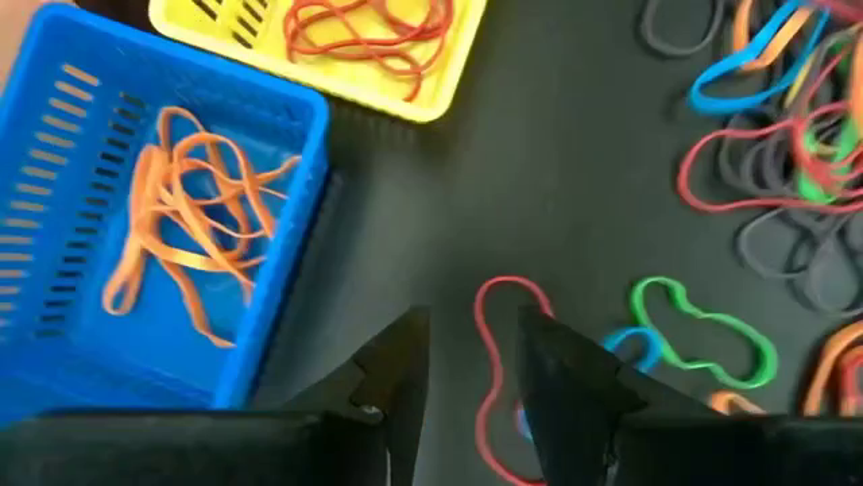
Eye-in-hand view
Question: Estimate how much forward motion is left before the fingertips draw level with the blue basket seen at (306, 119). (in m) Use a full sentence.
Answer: The gripper's remaining advance to be level with the blue basket seen at (306, 119) is 0.078 meters.

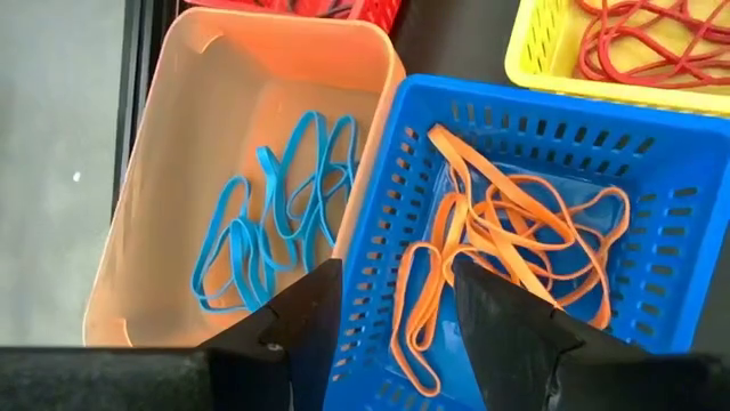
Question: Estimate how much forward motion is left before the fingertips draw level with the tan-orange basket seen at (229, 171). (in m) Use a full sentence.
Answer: The gripper's remaining advance to be level with the tan-orange basket is 0.139 meters.

